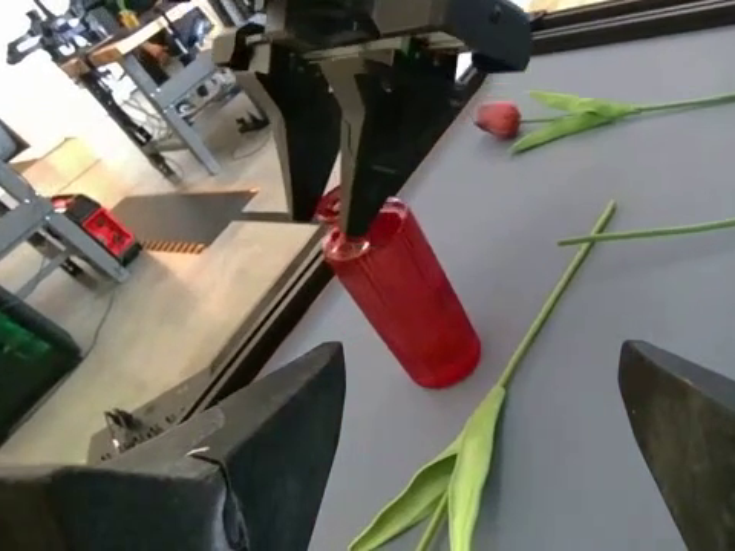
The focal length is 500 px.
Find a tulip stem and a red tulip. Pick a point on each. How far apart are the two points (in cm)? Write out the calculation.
Tulip stem: pixel (715, 100), depth ≈ 40.2 cm
Red tulip: pixel (498, 115), depth ≈ 47.4 cm
Offset across the image ≈ 16.9 cm
Depth offset = 47.4 - 40.2 = 7.2 cm
Distance = √(offset across the image² + depth offset²) = √(16.9² + 7.2²) = 18.4 cm
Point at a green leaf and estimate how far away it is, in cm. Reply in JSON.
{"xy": [473, 459], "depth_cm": 25.4}
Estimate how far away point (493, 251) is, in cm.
38.3
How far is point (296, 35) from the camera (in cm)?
21.6
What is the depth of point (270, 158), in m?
2.919
